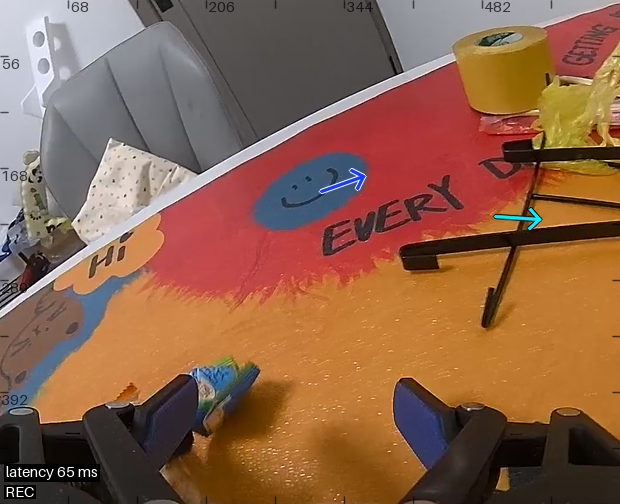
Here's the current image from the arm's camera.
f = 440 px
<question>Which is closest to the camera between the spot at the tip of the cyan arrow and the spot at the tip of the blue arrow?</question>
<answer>the spot at the tip of the cyan arrow</answer>
